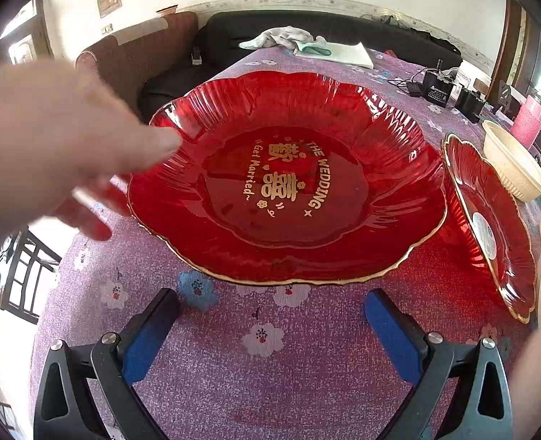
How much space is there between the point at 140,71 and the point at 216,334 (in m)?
1.347

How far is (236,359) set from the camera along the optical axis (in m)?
0.093

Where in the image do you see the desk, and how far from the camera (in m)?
[273, 386], 0.085 m

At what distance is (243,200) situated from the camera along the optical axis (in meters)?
0.147

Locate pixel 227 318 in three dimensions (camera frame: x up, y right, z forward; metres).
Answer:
(-0.051, -0.022, 0.105)

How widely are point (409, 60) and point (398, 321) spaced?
5.157 ft

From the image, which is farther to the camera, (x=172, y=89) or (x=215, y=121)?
(x=172, y=89)

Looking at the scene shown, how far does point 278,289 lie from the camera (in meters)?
0.113

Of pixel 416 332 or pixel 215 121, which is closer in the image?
pixel 416 332

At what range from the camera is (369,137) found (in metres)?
0.160

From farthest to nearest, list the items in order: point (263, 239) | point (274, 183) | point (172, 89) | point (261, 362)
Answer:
point (172, 89) > point (274, 183) > point (263, 239) > point (261, 362)

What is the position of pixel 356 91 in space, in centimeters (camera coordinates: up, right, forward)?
(11.1, 7.4, 15.8)

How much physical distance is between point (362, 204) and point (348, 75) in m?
0.297

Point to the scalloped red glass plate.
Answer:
(288, 185)

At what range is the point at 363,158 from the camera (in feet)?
0.538

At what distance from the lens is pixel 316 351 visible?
9.5 cm

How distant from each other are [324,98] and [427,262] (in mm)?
158

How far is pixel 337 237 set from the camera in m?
0.129

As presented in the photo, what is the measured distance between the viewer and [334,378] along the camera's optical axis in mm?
86
